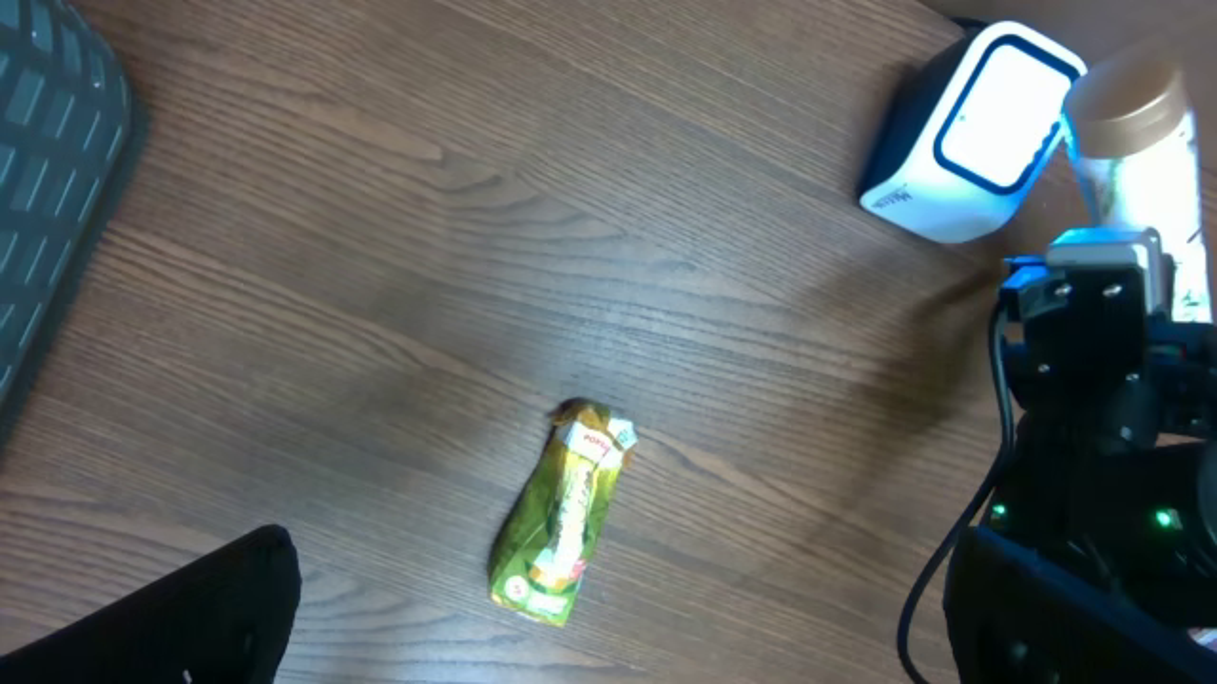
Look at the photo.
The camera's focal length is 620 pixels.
the yellow-green packet how wide
In millimeters, please. Return JSON. -> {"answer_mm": 58}
Length of the yellow-green packet (millimeters)? Return JSON. -> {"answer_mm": 136}
